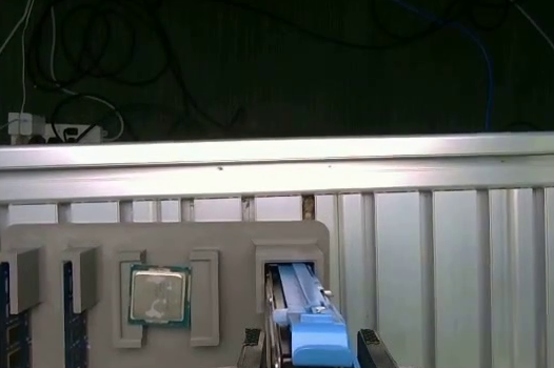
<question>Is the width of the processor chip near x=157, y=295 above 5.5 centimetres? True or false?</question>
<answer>False</answer>
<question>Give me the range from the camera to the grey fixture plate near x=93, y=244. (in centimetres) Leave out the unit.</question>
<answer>26.2</answer>
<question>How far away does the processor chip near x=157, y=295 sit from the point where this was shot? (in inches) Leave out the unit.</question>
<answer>10.0</answer>
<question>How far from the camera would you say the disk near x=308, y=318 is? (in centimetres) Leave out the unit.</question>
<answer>13.9</answer>
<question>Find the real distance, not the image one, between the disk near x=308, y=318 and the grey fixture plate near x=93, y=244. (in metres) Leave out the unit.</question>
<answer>0.180</answer>
